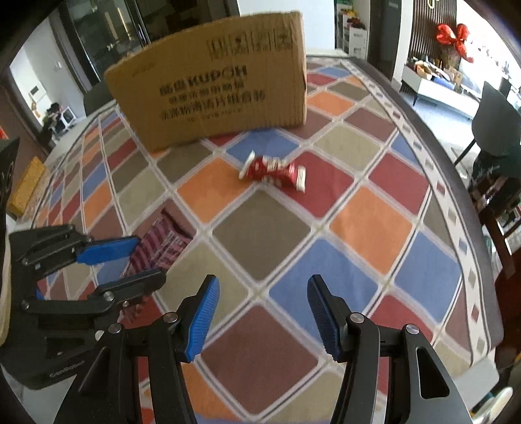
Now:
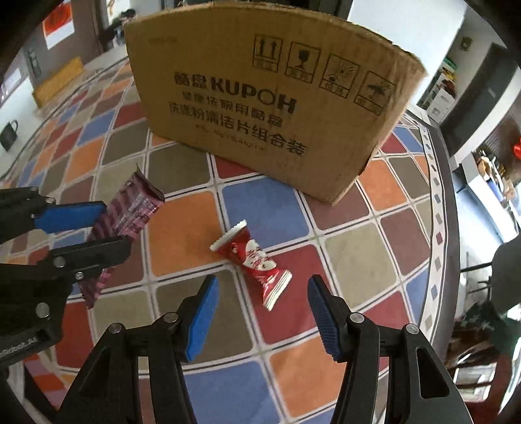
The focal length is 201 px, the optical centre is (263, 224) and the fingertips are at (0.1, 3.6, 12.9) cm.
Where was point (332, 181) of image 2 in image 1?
[293, 104]
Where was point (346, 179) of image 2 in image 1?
[300, 96]
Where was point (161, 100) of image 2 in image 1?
[153, 116]
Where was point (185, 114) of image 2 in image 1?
[176, 115]
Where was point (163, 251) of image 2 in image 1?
[203, 205]
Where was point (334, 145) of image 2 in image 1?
[280, 79]
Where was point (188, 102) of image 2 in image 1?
[175, 105]
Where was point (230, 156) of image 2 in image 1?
[218, 131]
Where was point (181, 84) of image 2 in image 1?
[166, 94]
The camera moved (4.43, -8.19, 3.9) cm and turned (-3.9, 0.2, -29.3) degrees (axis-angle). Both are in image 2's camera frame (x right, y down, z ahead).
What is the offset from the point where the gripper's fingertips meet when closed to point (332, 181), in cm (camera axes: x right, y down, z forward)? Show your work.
Same point in image 1: (293, 104)
Lens distortion: too large to triangulate
Depth ≈ 15.4 cm
Right of the camera ≈ 5.6 cm
Down from the camera ≈ -3.5 cm
From the fingertips = (right, down, depth) - fingertips = (5.6, -3.5, 15.4) - (0.1, 3.6, 12.9) = (5.5, -7.1, 2.5) cm
Between the fingers? no
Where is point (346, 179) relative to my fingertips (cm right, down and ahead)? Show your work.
Same point in image 1: (300, 96)
Lens distortion: too large to triangulate
Depth ≈ 14.3 cm
Right of the camera ≈ 6.4 cm
Down from the camera ≈ -3.5 cm
From the fingertips = (right, down, depth) - fingertips = (6.4, -3.5, 14.3) - (0.1, 3.6, 12.9) = (6.3, -7.1, 1.4) cm
Between the fingers? no
